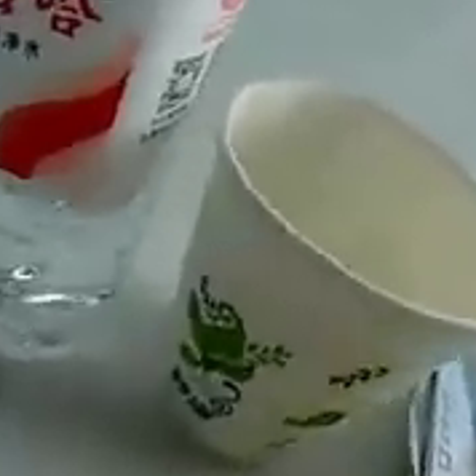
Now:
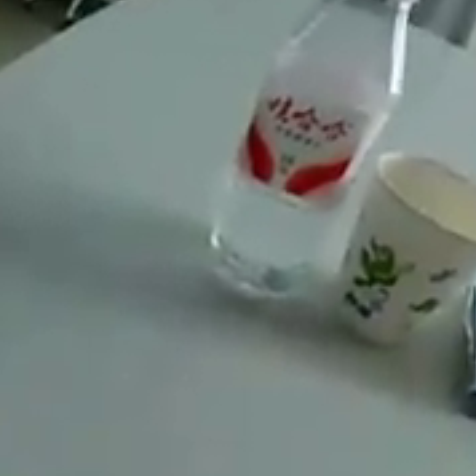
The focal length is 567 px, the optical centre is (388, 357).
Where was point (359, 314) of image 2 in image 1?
[194, 411]
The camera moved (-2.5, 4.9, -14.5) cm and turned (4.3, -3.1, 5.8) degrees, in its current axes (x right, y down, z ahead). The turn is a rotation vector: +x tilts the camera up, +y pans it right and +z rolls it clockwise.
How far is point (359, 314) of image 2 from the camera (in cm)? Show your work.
Same point in image 1: (194, 411)
Lens distortion: too large to triangulate
Depth by eye ~ 27.9 cm
